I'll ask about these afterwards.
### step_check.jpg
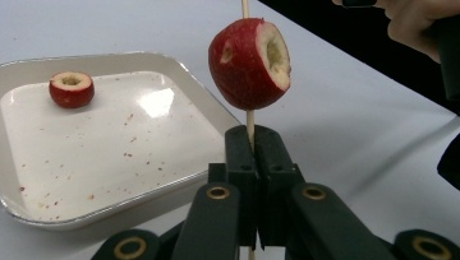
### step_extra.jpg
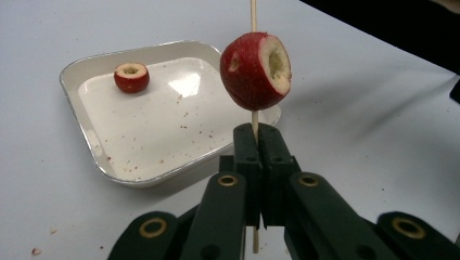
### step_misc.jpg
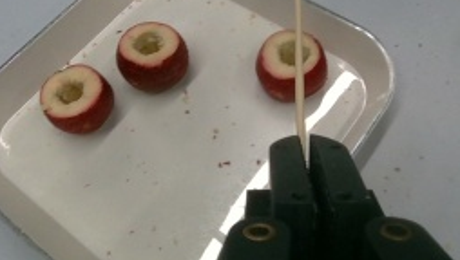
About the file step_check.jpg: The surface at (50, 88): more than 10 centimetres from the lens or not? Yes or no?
yes

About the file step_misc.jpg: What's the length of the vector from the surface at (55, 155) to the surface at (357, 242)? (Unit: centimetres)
Around 15.0 centimetres, point to point.

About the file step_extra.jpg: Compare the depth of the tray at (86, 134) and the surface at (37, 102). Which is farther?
Looks like the surface at (37, 102).

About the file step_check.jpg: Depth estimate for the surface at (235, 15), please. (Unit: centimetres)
The surface at (235, 15) sits about 47.4 centimetres away.

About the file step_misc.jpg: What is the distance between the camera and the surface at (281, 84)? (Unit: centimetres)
About 16.2 centimetres from the camera.

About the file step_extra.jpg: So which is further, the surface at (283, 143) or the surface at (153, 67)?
The surface at (153, 67) sits farther back.

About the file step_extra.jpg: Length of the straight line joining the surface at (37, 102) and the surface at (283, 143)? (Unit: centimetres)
It comes to 21.1 centimetres.

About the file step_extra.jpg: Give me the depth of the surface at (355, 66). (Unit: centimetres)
Its depth is about 32.7 centimetres.

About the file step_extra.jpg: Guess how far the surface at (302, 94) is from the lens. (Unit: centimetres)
26.0 centimetres or so.

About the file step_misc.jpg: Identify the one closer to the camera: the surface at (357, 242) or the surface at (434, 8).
The surface at (357, 242), I think.

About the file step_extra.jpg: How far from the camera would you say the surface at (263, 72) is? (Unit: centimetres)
Close to 8.2 centimetres.

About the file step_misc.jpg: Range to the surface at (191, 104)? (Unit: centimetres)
Roughly 18.4 centimetres from the viewpoint.

